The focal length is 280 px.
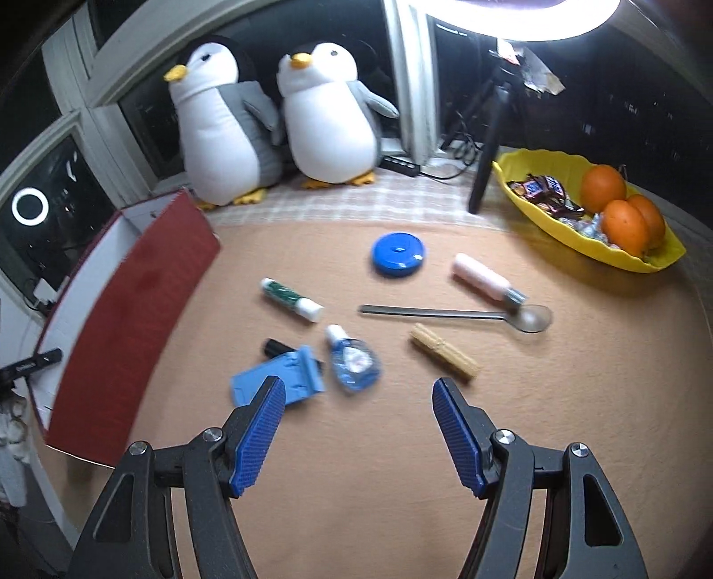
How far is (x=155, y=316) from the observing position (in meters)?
0.232

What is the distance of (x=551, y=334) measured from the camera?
0.191 metres

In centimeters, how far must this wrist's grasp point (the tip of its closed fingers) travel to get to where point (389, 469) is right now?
8.1

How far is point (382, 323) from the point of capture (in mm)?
226

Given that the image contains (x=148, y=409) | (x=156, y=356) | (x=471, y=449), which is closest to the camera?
(x=471, y=449)

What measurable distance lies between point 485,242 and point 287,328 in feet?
0.702

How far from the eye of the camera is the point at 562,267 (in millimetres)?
226

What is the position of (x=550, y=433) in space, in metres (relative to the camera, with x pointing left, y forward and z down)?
(-0.141, 0.150, 0.091)

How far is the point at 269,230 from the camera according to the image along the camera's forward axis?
0.325 meters

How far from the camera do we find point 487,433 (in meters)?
0.069

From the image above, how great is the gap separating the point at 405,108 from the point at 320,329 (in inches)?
12.66

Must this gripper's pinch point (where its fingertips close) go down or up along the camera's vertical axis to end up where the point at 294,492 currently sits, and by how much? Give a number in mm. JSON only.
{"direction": "down", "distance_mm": 94}

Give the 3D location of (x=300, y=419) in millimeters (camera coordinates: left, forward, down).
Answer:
(44, 191, 82)

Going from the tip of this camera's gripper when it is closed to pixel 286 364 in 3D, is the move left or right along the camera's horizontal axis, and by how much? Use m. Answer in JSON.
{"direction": "left", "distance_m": 0.055}

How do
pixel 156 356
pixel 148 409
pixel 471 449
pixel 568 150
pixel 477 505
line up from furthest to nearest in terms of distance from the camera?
pixel 568 150
pixel 156 356
pixel 148 409
pixel 477 505
pixel 471 449

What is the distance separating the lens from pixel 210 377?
0.222m

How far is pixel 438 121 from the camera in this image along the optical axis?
323 millimetres

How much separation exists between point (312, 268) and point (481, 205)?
21.3cm

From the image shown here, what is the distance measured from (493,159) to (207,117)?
14.60 inches

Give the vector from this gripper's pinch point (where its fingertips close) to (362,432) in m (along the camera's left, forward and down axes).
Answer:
(-0.002, 0.050, 0.050)

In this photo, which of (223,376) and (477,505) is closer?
(477,505)

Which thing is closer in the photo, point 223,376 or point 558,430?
point 558,430

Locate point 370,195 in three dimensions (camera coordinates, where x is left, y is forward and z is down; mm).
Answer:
(-15, 333, -147)

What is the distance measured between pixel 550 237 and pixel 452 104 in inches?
8.83

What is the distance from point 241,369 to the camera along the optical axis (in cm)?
22.2

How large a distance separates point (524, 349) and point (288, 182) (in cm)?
39.5

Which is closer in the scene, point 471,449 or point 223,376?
point 471,449
